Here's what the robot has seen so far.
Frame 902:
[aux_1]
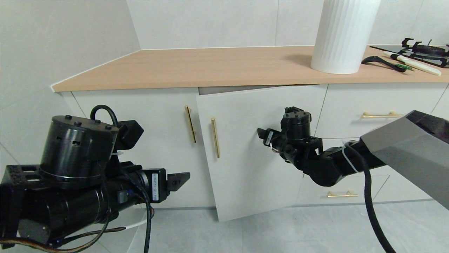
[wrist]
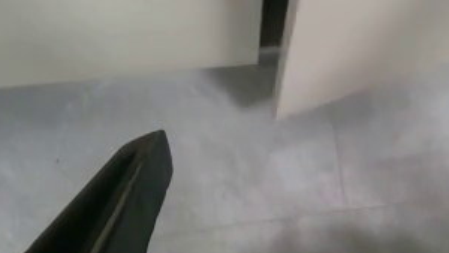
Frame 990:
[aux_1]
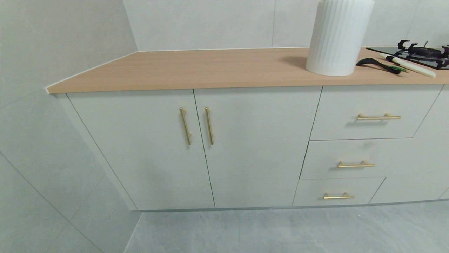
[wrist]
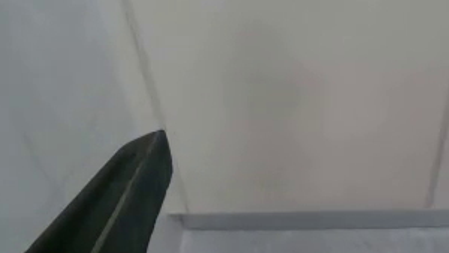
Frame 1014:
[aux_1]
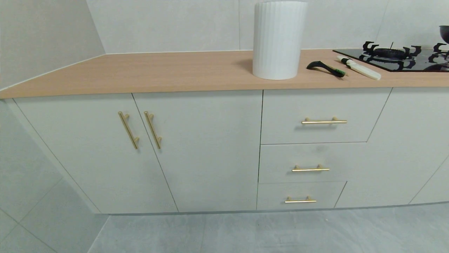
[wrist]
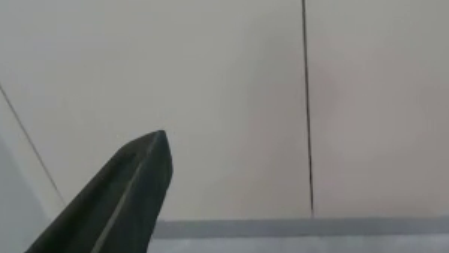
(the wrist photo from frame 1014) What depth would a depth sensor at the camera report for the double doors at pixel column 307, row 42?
Approximately 57.9 cm.
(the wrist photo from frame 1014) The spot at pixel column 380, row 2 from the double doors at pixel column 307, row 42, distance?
Approximately 9.6 cm.
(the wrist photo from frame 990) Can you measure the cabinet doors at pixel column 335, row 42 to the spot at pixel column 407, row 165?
Approximately 23.6 cm.
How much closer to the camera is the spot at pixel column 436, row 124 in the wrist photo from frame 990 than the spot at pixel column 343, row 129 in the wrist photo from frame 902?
16.4 cm.
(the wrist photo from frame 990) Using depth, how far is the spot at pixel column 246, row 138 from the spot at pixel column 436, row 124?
Approximately 26.7 cm.
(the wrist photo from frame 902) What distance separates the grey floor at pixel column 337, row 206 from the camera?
Approximately 77.4 cm.
